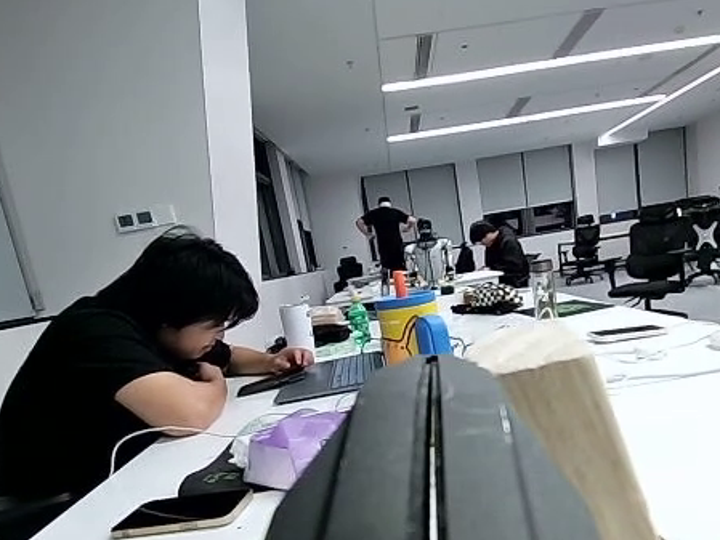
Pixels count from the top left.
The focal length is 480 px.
Q1. Which has the lower depth value, the spot at pixel (247, 502) or the spot at pixel (433, 361)?
A1. spot at pixel (433, 361)

Q2. Which has the lower depth value, the spot at pixel (449, 431) or the spot at pixel (278, 443)?
A2. spot at pixel (449, 431)

Q3. Which has the lower depth value, the spot at pixel (675, 393) or the spot at pixel (533, 446)?
A3. spot at pixel (533, 446)

Q4. What depth would a depth sensor at the camera report for the spot at pixel (428, 345)? Give it in cm. Leave out the unit.
A4. 59.5

